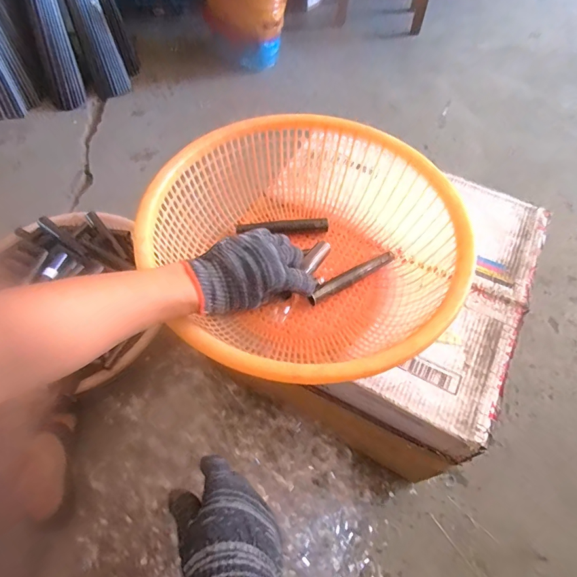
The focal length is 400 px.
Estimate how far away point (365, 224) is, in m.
0.472
